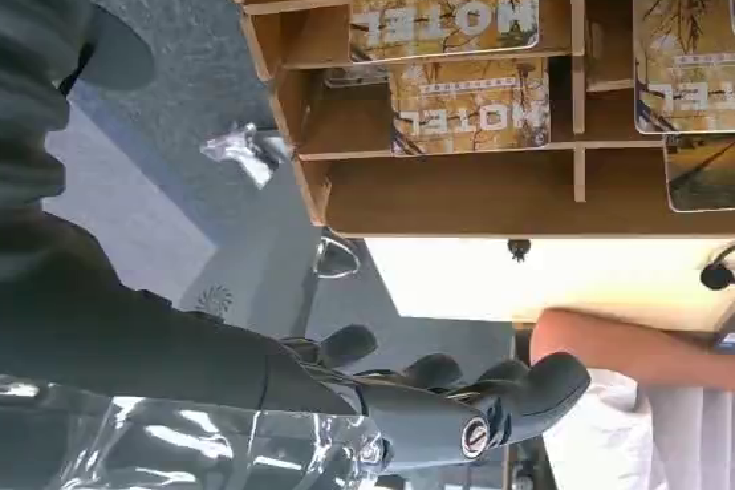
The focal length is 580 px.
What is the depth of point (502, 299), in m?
0.58
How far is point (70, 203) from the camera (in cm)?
200.4
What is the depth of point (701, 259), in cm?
47.3
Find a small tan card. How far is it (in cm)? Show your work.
Location: (470, 104)
Edges: (394, 110), (548, 102)
Size in the image = sqrt((548 - 394)^2 + (110 - 102)^2) = 154 px
True size ≈ 5.1 cm
Distance from the camera = focal length * true size / size in the image = 580 * 5.1 / 154 = 19.2 cm
